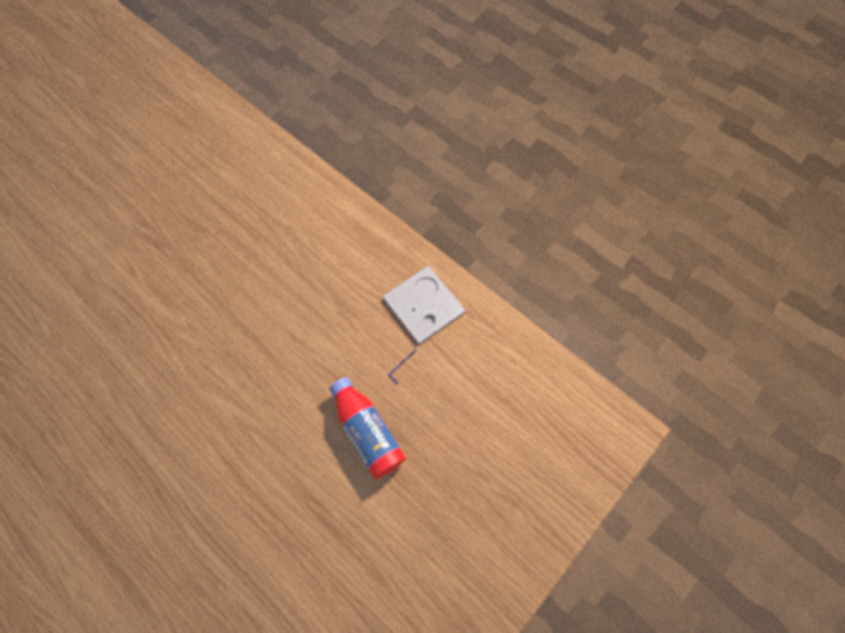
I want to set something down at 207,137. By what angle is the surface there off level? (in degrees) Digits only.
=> 0
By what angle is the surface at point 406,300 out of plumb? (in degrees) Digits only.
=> 89
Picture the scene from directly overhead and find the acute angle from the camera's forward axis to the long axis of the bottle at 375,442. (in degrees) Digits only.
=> 29
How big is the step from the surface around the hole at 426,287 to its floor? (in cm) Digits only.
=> 0.4
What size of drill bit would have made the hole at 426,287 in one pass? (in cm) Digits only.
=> 3.5
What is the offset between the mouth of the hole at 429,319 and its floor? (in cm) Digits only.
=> 0.9
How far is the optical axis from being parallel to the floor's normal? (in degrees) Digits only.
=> 22
